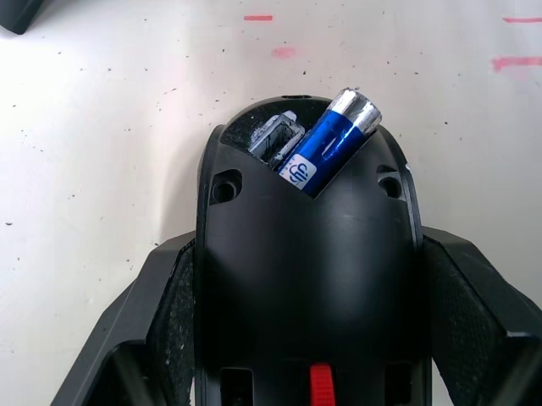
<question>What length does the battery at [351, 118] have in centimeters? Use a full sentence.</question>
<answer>The overall length of the battery at [351, 118] works out to 3.0 centimetres.</answer>
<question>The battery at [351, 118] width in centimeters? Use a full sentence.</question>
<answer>Measured across, the battery at [351, 118] comes to 1.3 centimetres.</answer>
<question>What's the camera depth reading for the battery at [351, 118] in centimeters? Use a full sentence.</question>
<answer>The image puts the battery at [351, 118] at a depth of 8.5 centimetres.</answer>
